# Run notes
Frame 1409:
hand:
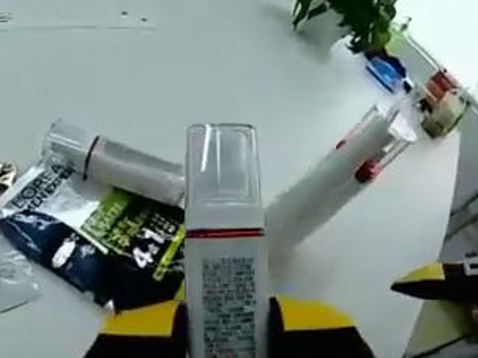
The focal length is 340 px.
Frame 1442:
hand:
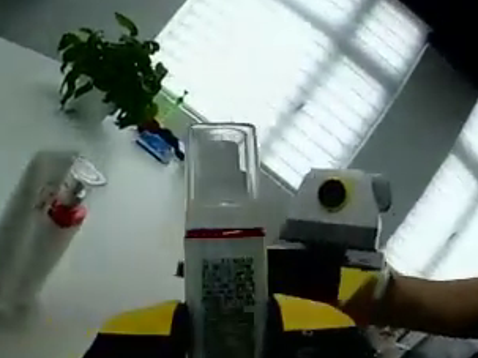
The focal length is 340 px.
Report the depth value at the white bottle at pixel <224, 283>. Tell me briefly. 10.8cm or so.
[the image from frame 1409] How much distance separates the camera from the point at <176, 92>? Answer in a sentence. The depth is 40.0cm.
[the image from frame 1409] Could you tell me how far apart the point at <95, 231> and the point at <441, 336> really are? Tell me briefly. Estimated: 216.9cm.
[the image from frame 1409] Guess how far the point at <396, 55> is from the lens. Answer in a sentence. The depth is 206.9cm.
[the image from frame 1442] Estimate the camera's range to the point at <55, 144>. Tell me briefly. Estimated at 66.4cm.
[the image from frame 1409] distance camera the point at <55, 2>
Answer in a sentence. Its depth is about 39.0cm.
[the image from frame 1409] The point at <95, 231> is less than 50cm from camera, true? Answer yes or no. Yes
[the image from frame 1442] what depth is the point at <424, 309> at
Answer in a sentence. I'd estimate 31.1cm.
